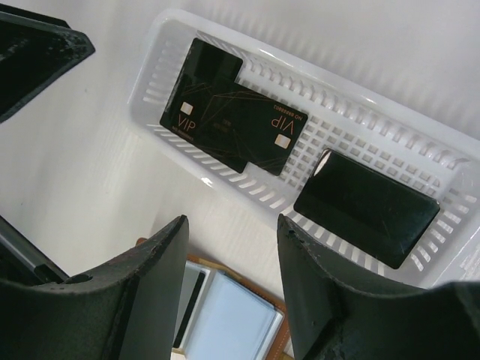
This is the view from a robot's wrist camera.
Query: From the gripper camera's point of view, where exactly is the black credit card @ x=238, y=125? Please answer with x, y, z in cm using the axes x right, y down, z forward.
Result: (-0.1, -4.9, 25.1)
